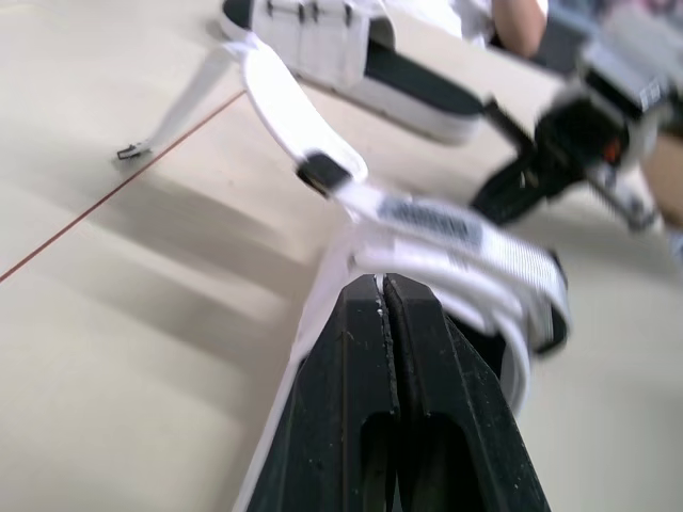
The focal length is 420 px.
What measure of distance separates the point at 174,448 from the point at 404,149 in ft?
0.877

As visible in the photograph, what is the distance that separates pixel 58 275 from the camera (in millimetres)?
178

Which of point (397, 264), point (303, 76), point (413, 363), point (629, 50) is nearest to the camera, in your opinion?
point (413, 363)

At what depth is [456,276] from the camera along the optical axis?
133 millimetres

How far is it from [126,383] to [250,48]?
0.144m

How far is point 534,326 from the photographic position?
0.148 m

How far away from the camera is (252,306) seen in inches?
7.68

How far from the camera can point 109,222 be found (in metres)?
0.204

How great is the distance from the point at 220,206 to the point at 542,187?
18.3 cm

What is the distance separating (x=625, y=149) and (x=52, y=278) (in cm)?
28.1

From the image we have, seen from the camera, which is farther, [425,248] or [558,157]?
[558,157]

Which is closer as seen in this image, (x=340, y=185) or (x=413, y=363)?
(x=413, y=363)

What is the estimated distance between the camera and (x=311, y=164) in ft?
0.521

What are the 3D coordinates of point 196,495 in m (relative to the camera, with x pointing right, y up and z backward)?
(-0.048, -0.080, -0.139)

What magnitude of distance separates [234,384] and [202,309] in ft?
0.125

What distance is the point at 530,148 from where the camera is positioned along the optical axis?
0.790 feet

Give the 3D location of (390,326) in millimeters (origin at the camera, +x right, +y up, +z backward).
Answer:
(9, -12, -74)

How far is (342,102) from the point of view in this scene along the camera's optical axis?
1.152 ft

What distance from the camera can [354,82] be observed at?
340 mm

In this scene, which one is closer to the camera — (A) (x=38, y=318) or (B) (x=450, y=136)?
(A) (x=38, y=318)

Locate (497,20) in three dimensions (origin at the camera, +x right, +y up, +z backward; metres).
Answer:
(0.359, 0.540, -0.951)

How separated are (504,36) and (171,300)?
1046mm

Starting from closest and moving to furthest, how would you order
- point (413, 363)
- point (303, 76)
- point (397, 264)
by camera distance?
point (413, 363), point (397, 264), point (303, 76)
